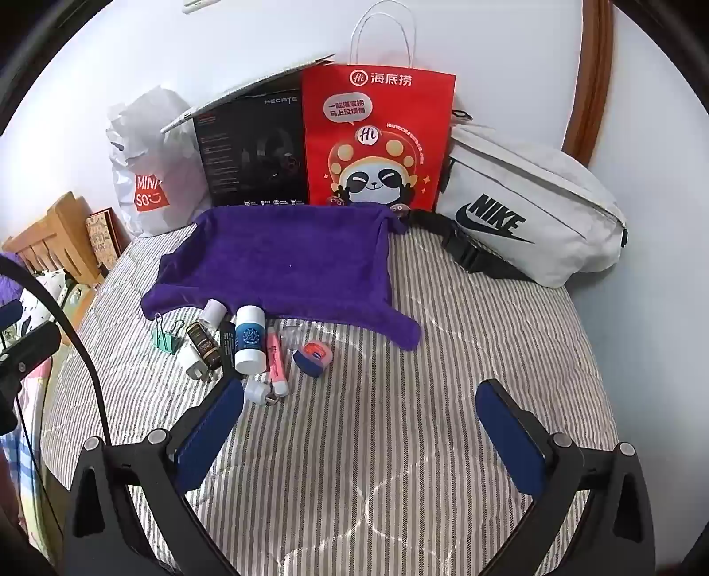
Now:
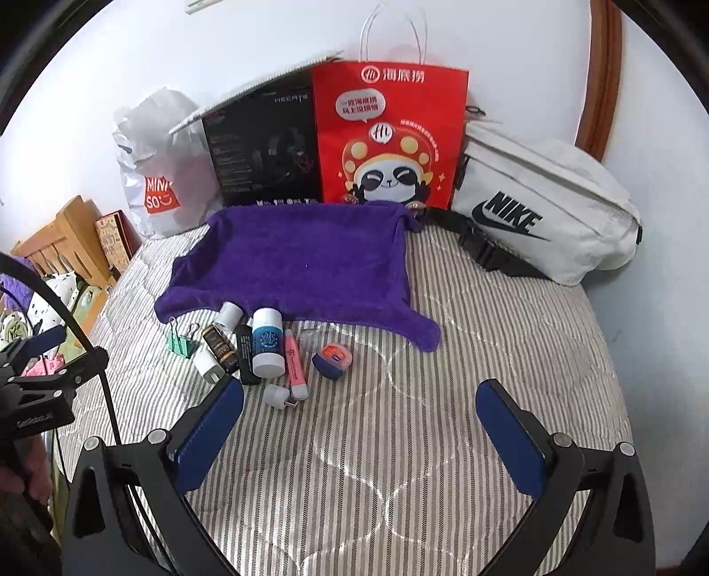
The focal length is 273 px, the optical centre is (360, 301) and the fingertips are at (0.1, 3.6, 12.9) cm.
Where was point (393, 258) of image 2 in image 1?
[376, 260]
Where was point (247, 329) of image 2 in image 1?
[231, 326]
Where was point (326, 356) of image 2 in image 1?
[307, 354]
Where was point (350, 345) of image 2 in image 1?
[331, 342]
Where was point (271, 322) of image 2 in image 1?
[254, 319]
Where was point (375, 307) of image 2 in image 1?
[358, 307]
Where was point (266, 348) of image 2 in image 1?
[249, 344]
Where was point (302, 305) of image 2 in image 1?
[285, 303]
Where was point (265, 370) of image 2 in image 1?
[246, 366]
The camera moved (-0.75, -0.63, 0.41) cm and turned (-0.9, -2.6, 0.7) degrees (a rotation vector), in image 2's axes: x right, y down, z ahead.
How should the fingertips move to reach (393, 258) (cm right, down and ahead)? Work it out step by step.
In image 1: (376, 260)
Lens distortion: small
Corrected for the turn = (376, 260) rotated by (0.9, 2.6, -0.7) degrees = (388, 255)
Disparity in x = 388 - 393 = -5 px, too small to triangulate
Depth ≈ 37.5 cm
Right of the camera = (x - centre x) · depth / focal length = (393 - 360) · 37.5 / 273 = 4.5 cm
Down from the camera = (y - centre y) · depth / focal length = (258 - 301) · 37.5 / 273 = -5.9 cm
Offset = (right, down, depth) - fingertips = (4.5, -5.9, 37.5) - (0.1, 3.6, 12.9) = (4.4, -9.5, 24.6) cm
Would the fingertips close on that exact spot? no
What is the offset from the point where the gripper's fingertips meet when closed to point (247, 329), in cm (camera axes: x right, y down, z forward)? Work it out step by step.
In image 1: (231, 326)
Lens distortion: small
Corrected for the turn = (231, 326) rotated by (0.9, 2.6, -0.7) degrees = (246, 323)
Disparity in y = 323 - 329 = -6 px, too small to triangulate
Depth ≈ 31.6 cm
Right of the camera ≈ -13.9 cm
Down from the camera ≈ 3.5 cm
Offset = (right, down, depth) - fingertips = (-13.9, 3.5, 31.6) - (0.1, 3.6, 12.9) = (-14.0, -0.1, 18.7) cm
Would the fingertips close on that exact spot? no
